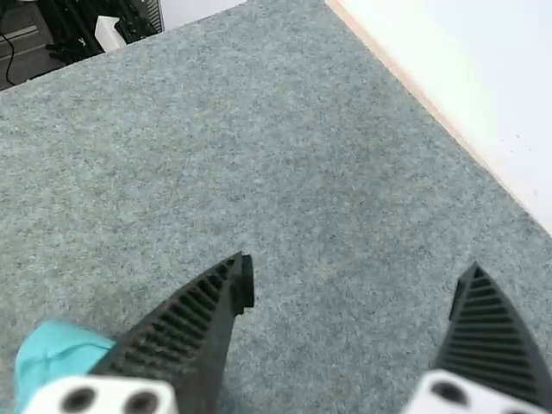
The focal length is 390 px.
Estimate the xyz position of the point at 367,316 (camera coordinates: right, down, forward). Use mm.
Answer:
(64, 77, 261)

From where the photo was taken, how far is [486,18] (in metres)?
0.249

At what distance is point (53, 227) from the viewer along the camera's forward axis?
0.272 metres

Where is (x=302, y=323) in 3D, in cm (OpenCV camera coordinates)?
(2.0, 8.0, 25.8)

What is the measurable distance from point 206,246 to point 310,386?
0.112 meters

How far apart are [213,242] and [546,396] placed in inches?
8.68

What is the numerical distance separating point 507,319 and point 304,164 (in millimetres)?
216

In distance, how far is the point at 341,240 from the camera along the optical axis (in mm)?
278

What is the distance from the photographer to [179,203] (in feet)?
0.923

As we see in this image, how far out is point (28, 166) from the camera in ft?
0.939

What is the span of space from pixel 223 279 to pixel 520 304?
0.243m

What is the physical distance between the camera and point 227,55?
0.331 m

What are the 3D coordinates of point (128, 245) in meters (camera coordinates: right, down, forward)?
(-0.098, 0.030, 0.269)

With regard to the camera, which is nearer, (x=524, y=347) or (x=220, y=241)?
(x=524, y=347)

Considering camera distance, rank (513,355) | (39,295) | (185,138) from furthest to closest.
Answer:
(185,138), (39,295), (513,355)

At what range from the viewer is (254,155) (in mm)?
299

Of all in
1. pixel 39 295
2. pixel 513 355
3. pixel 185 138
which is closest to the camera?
pixel 513 355

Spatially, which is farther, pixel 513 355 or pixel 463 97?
pixel 463 97

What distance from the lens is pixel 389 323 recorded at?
0.260 meters

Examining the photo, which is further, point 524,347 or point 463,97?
point 463,97

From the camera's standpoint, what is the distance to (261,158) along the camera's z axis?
29.8cm

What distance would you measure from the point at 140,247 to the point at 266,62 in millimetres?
183

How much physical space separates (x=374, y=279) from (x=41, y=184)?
0.245 m
